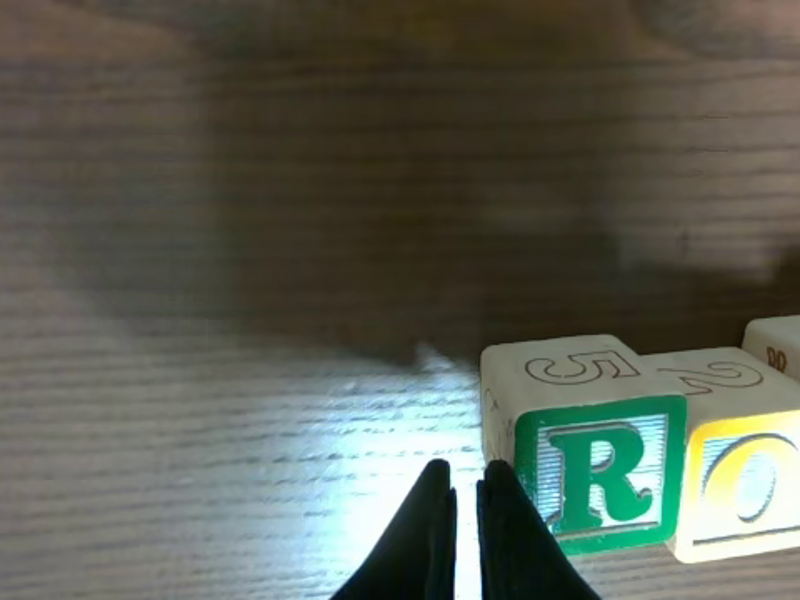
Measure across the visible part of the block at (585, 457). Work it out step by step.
True span ≈ 4.1 cm
Opposite edges: (580, 337), (590, 550)
Span in pixels = √((590 − 580)² + (550 − 337)²) = 213 px
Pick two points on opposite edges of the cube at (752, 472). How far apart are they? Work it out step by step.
True span ≈ 4.0 cm
Opposite edges: (736, 349), (763, 551)
Span in pixels = √((763 − 736)² + (551 − 349)²) = 204 px
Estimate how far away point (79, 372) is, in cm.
10.4
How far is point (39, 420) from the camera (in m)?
0.106
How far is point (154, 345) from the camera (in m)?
0.105
